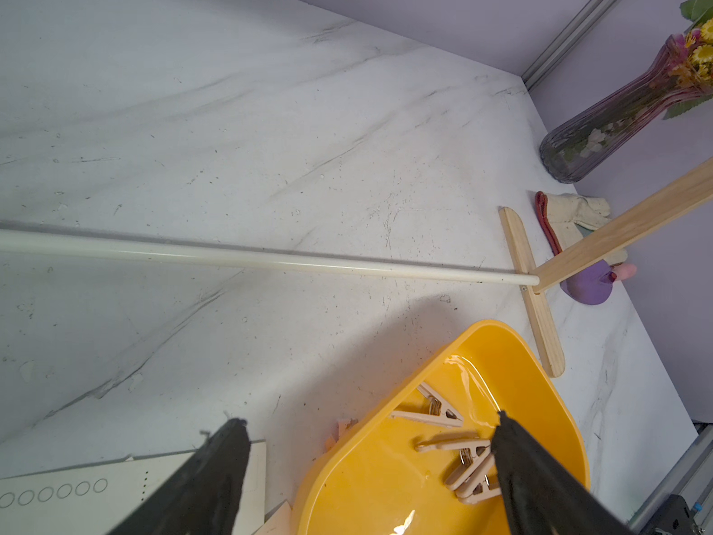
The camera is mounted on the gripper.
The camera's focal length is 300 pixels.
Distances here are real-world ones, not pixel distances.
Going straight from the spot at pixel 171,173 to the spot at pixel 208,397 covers 18cm.
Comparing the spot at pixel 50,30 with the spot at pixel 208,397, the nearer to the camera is the spot at pixel 208,397.
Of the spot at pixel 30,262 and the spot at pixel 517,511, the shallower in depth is the spot at pixel 517,511.
